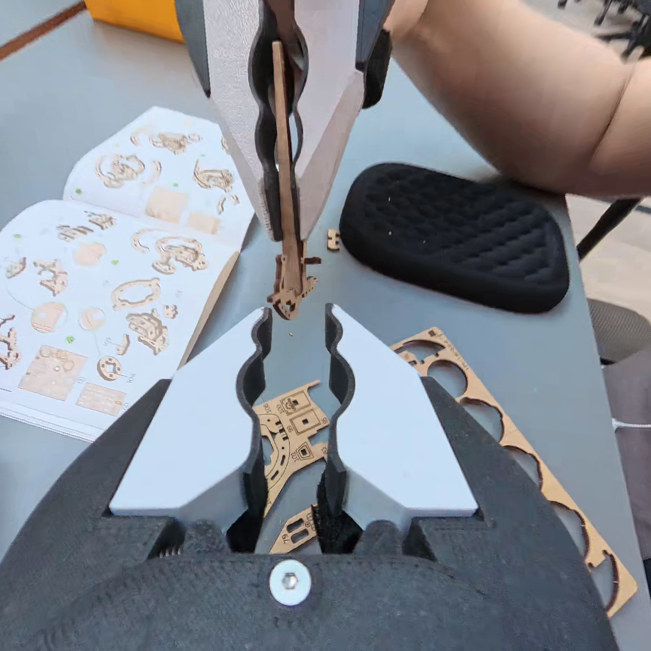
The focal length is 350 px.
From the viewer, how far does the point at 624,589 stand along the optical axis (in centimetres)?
17.7

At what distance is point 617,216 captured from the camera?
0.698 meters

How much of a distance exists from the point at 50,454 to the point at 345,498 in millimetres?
174

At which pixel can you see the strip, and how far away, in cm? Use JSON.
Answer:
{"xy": [283, 142], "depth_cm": 14.4}

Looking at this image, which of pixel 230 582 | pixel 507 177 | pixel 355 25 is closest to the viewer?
pixel 230 582

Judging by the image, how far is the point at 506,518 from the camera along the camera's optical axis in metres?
0.063

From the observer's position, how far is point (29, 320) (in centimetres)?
19.0

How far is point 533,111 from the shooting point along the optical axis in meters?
0.293

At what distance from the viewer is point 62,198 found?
25.5 cm

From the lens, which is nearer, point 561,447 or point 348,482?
point 348,482

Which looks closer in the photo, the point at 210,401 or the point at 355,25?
the point at 210,401

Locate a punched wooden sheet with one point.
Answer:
[514, 442]

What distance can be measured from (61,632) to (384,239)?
25.9 centimetres

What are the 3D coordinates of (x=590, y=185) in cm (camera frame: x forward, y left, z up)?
(33.5, -23.4, 12.3)

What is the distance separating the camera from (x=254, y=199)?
0.150 metres

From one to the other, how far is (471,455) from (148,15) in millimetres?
544

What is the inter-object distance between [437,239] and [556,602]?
25.3 cm

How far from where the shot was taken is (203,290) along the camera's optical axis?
0.216m

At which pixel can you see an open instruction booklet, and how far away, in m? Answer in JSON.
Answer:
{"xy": [66, 294], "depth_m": 0.200}

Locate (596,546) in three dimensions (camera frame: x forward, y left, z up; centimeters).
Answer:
(18.6, -13.9, -11.5)
